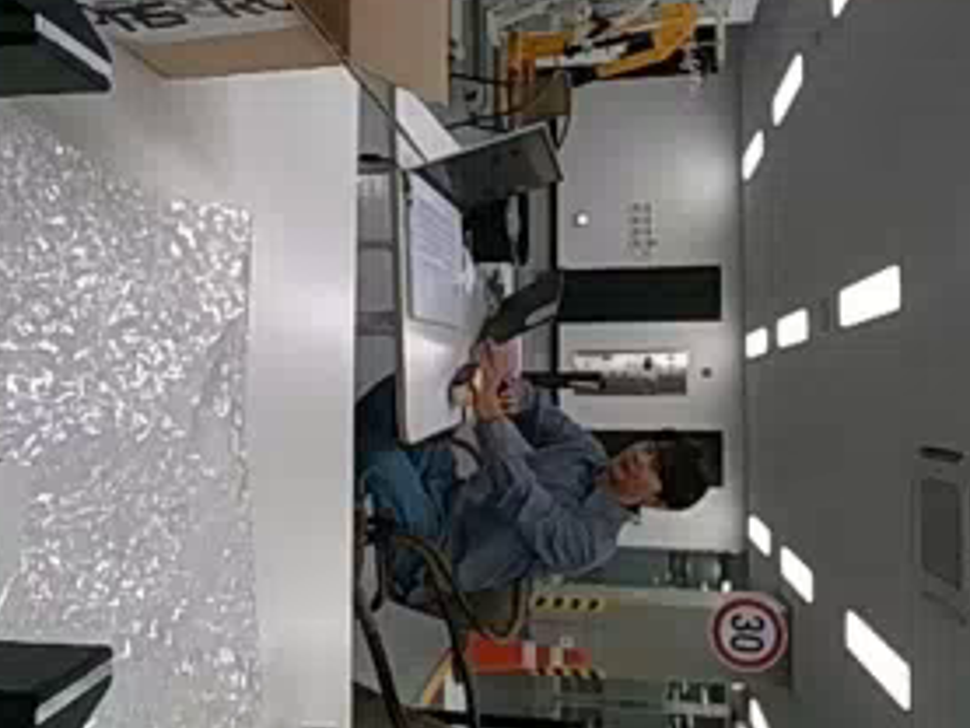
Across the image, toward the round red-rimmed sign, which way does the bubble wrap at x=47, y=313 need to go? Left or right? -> right
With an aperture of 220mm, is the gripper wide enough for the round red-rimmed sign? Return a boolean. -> false
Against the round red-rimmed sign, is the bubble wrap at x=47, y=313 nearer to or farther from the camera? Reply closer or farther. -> closer
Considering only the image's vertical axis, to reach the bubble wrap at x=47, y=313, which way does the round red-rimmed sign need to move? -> up
